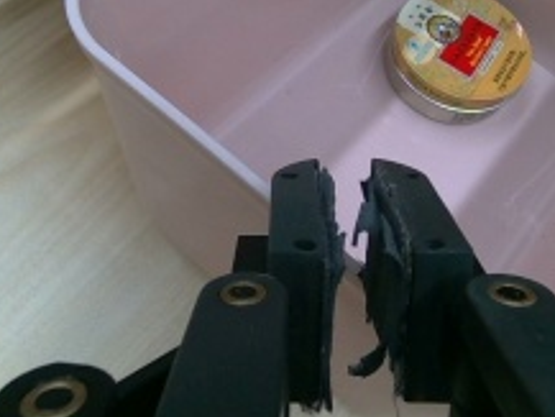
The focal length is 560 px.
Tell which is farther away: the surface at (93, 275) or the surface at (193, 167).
The surface at (93, 275).
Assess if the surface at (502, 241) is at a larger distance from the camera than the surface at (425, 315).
Yep.
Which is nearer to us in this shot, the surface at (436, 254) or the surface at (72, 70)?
The surface at (436, 254).
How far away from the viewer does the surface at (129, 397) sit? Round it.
0.07 m.
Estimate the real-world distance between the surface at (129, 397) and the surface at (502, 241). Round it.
0.22 m.
